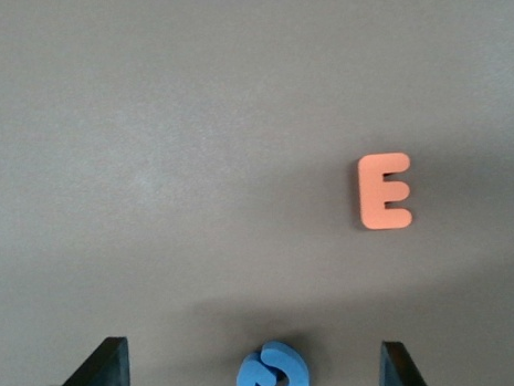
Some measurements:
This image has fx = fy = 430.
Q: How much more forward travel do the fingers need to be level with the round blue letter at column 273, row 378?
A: 2.5 centimetres
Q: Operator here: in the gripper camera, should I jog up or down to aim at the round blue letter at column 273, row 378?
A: down
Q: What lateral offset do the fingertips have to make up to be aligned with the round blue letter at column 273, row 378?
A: 0.7 centimetres to the right
